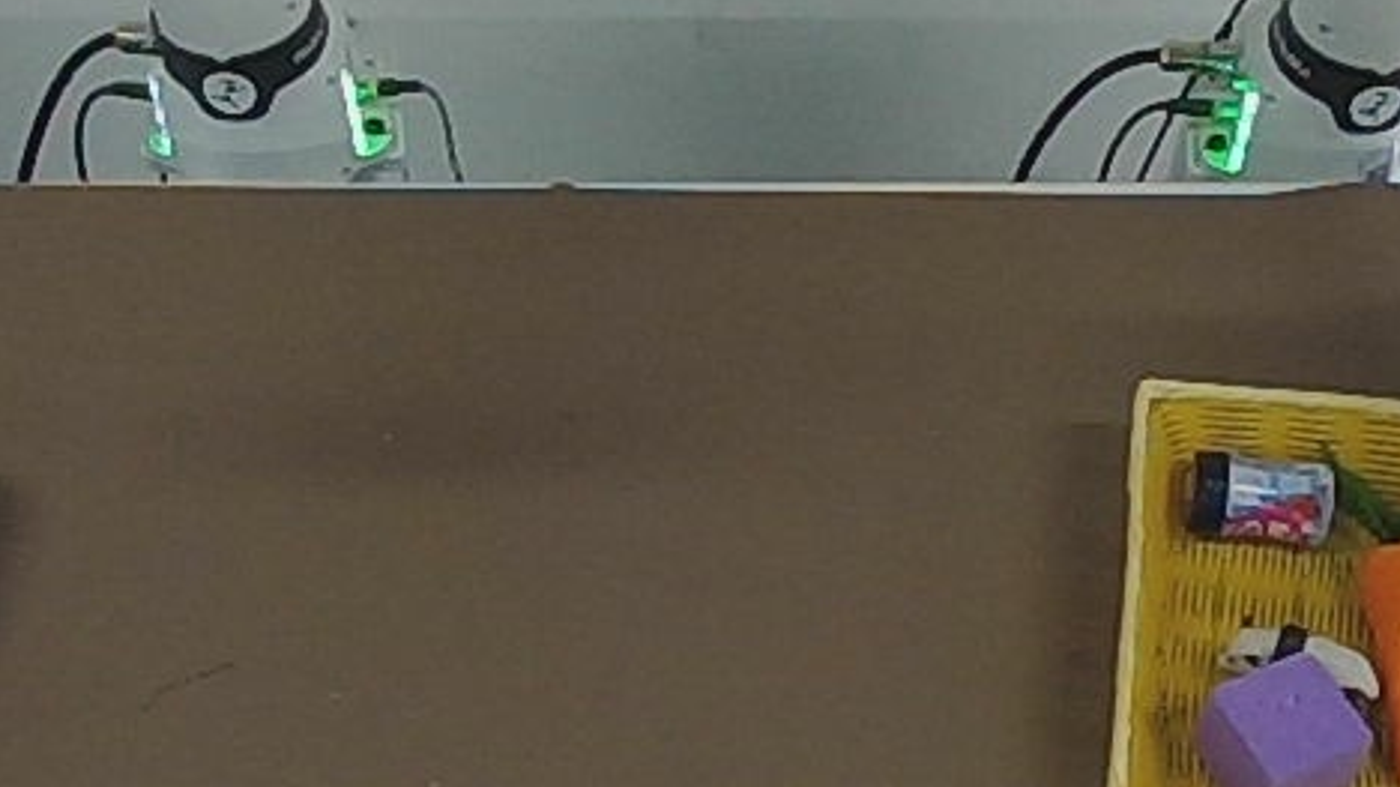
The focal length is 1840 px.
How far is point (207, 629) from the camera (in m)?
1.035
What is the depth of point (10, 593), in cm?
104.7
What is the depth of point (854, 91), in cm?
201.1
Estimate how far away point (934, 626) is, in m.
1.044
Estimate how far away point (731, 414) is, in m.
1.134
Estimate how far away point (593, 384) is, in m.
1.146
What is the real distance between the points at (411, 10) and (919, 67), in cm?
53.7
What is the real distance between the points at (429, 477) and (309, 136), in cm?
37.6
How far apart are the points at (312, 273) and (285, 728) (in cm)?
34.4
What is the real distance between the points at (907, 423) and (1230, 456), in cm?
19.8
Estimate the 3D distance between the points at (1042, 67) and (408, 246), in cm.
96.2
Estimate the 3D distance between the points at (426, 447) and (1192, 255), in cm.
51.8
